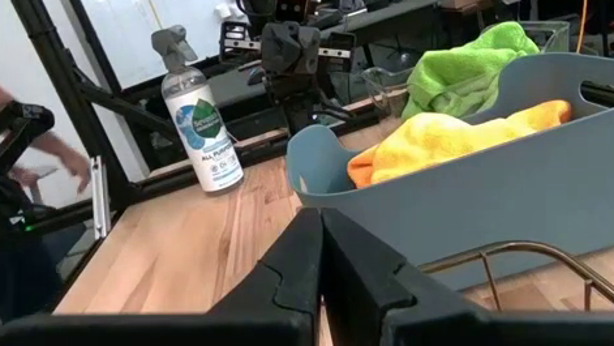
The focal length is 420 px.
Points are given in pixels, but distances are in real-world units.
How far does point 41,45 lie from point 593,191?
2.506 feet

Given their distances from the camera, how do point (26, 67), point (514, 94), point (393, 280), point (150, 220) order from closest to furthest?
point (393, 280)
point (514, 94)
point (150, 220)
point (26, 67)

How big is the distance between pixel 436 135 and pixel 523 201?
0.291 feet

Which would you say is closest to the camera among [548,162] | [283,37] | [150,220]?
[548,162]

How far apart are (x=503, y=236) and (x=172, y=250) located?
414 mm

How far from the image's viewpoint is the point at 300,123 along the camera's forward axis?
74.8 cm

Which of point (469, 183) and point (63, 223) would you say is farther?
point (63, 223)

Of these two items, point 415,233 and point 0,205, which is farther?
point 0,205

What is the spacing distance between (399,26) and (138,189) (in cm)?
75.2

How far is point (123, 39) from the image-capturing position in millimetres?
3212

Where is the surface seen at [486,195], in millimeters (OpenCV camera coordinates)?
(120, 14, 290)

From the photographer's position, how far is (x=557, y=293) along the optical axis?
0.315m

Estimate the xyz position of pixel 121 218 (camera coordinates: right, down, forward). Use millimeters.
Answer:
(-326, 80, 732)

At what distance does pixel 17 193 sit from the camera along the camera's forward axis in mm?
802

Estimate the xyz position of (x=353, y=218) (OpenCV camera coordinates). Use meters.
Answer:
(0.031, 0.031, 0.291)

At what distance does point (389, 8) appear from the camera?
116.3 cm

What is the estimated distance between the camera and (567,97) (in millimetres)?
404

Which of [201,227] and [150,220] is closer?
[201,227]

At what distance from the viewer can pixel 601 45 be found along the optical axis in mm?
3182

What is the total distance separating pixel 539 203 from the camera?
0.977ft

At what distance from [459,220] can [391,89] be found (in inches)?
17.35

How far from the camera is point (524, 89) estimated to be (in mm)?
430

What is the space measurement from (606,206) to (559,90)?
0.146m
